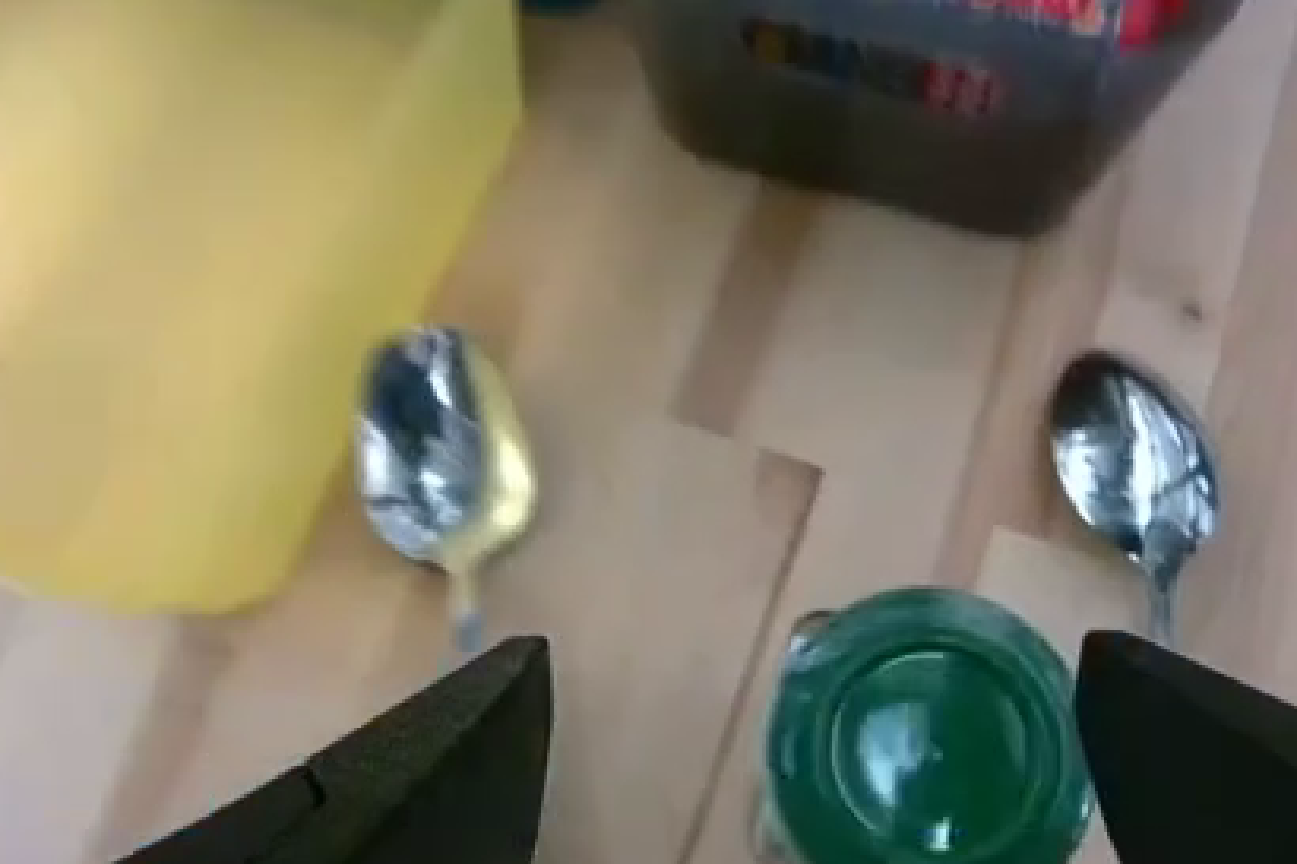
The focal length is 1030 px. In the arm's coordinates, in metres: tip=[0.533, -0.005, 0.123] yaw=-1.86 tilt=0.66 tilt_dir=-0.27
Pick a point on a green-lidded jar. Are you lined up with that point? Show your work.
Green-lidded jar: at (928, 802)
Where the gripper would land if it went straight down: (803, 704)
Gap right in the picture ≈ 0.015 m
Gap up in the picture ≈ -0.013 m
Picture right, in the arm's axes = (cos(yaw), sin(yaw)) = (cos(-1.86), sin(-1.86)) = (-0.285, -0.958)
Picture up, in the arm's axes = (-sin(yaw), cos(yaw)) = (0.958, -0.285)
Move = gap right × picture right + gap up × picture up = 0.015 × (-0.285, -0.958) + (-0.013) × (0.958, -0.285) = (-0.017, -0.011) m
Goal = tip + move = (0.533, -0.005) + (-0.017, -0.011) = (0.516, -0.016) m
Distance to move = √((-0.017)² + (-0.011)²) = 0.02025 m
Lined up (within 0.02 m)? 0.02025 ≥ 0.02, so no
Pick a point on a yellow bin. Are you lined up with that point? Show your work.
Yellow bin: at (105, 144)
Where the gripper would land if it went straight down: (803, 704)
Gap right in the picture ≈ -0.187 m
Gap up in the picture ≈ 0.166 m
Picture right, in the arm's axes = (cos(yaw), sin(yaw)) = (cos(-1.86), sin(-1.86)) = (-0.285, -0.958)
Picture up, in the arm's axes = (-sin(yaw), cos(yaw)) = (0.958, -0.285)
Move = gap right × picture right + gap up × picture up = -0.187 × (-0.285, -0.958) + 0.166 × (0.958, -0.285) = (0.212, 0.132) m
Goal = tip + move = (0.533, -0.005) + (0.212, 0.132) = (0.745, 0.127) m
Distance to move = √(0.212² + 0.132²) = 0.250 m
Lined up (within 0.02 m)? 0.250 ≥ 0.02, so no
